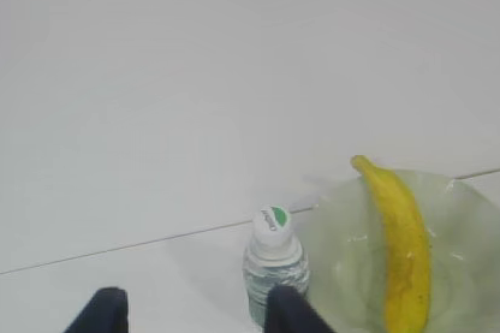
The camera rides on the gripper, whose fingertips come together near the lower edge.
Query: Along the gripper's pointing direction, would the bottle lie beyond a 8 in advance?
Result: yes
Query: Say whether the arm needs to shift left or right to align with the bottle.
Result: right
